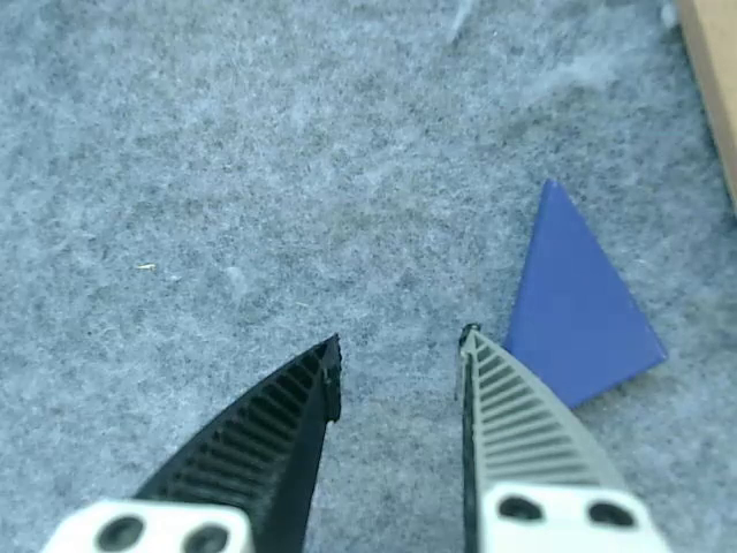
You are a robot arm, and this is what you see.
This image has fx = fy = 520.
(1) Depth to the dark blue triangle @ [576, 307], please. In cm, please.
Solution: 11.5
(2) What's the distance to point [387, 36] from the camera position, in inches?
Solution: 4.7
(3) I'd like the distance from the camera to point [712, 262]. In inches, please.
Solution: 4.6
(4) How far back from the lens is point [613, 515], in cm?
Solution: 7.3
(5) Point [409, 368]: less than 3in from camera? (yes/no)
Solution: no
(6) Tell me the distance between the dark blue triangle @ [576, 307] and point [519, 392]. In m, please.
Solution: 0.028
